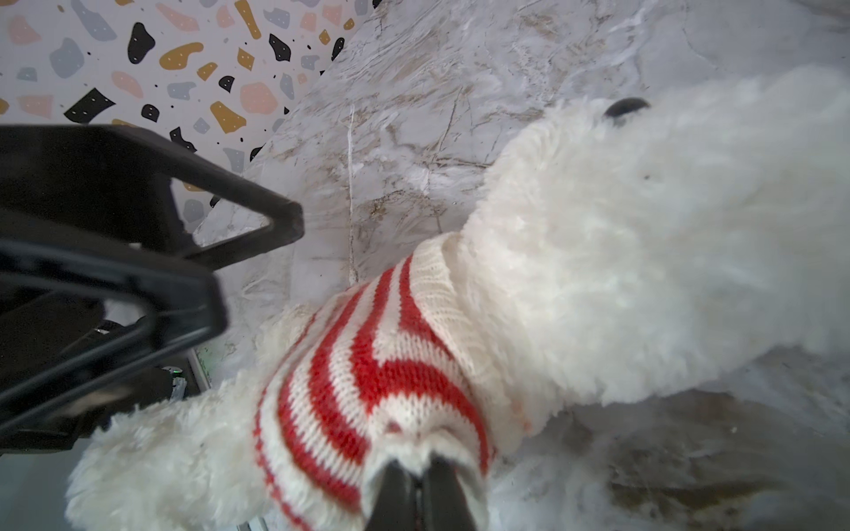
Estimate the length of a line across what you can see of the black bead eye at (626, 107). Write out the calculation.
True size ≈ 1.3 cm
Edges: (611, 118), (642, 98)
Size in the image = √((642 − 611)² + (118 − 98)²) = 37 px
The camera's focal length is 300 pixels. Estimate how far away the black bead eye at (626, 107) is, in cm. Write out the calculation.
Distance = focal length × true size ÷ size in the image = 300 × 1.3 ÷ 37 = 10.5 cm
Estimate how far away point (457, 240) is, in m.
0.132
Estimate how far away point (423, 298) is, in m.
0.108
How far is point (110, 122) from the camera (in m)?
0.435
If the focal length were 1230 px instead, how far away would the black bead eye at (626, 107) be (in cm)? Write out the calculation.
Distance = focal length × true size ÷ size in the image = 1230 × 1.3 ÷ 37 = 43.2 cm
